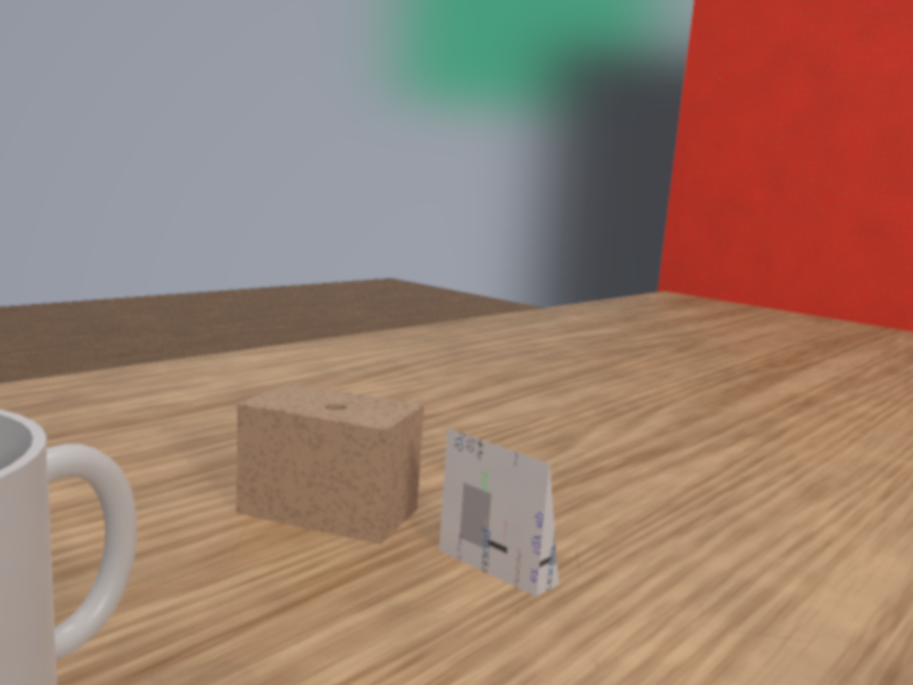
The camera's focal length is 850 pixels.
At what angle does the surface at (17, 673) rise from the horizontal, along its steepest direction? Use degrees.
90
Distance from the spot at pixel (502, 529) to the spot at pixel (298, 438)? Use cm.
10.9
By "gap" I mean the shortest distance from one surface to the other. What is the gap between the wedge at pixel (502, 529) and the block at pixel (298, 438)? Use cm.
2.7
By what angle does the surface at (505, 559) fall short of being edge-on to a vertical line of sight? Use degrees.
0
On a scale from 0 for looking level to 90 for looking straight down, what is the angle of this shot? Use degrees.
12
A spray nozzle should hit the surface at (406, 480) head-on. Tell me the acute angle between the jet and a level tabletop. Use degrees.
0
